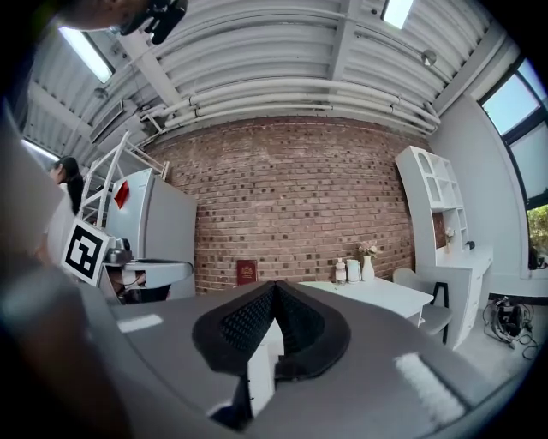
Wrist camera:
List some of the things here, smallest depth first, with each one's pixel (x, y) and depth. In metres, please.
white vase: [367, 273]; 0.829 m
white bottle: [341, 277]; 0.854 m
dark red book: [247, 269]; 0.958 m

